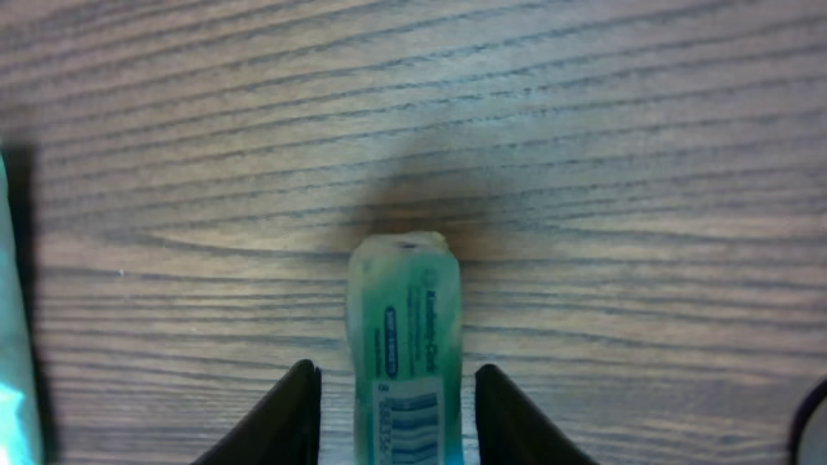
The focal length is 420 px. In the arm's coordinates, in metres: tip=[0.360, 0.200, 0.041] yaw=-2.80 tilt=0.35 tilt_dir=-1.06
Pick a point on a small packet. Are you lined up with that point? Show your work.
Small packet: at (403, 279)
Spot straight below the gripper: (409, 384)
Error right in the image ≈ 0.000 m
Error up in the image ≈ 0.027 m
Image right, in the arm's axes = (cos(yaw), sin(yaw)) = (cos(-2.80), sin(-2.80)) = (-0.942, -0.335)
Image up, in the arm's axes = (-sin(yaw), cos(yaw)) = (0.335, -0.942)
Move = error right × image right + error up × image up = 0.000 × (-0.942, -0.335) + 0.027 × (0.335, -0.942) = (0.009, -0.025) m
New position = tip + move = (0.360, 0.200) + (0.009, -0.025) = (0.369, 0.175) m
Distance to move = √(0.009² + (-0.025)²) = 0.027 m
Lined up (within 0.02 m)? 0.027 ≥ 0.02, so no
